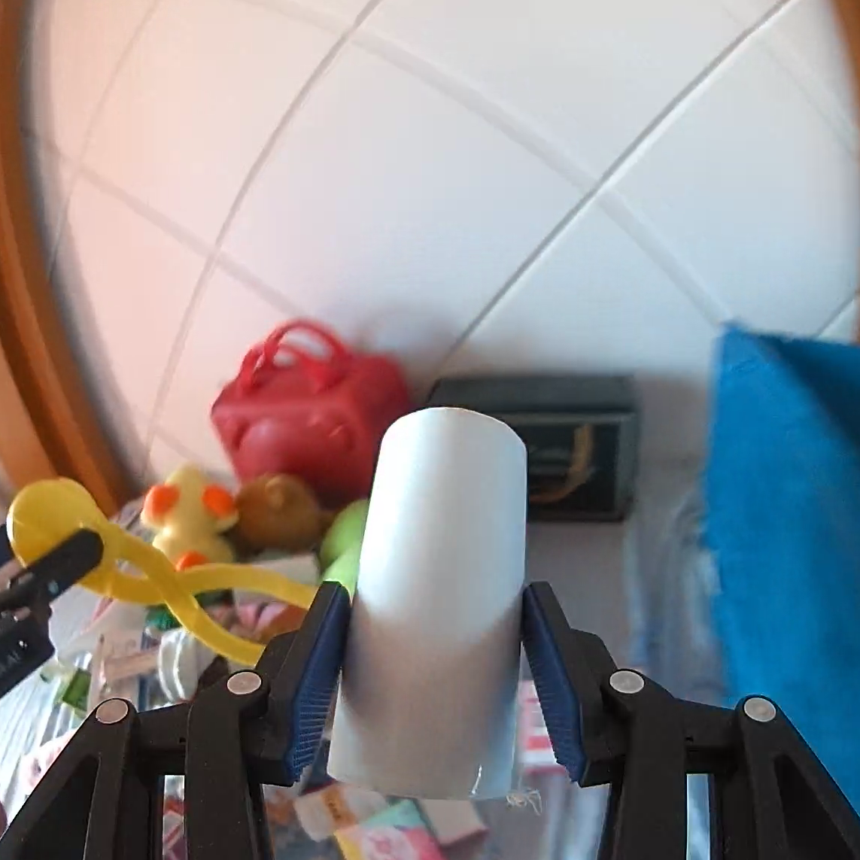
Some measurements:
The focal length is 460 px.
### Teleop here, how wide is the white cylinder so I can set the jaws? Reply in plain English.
The real width of the white cylinder is roughly 0.042 metres.

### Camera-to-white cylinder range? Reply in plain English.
From the lens, the white cylinder is about 0.094 metres away.

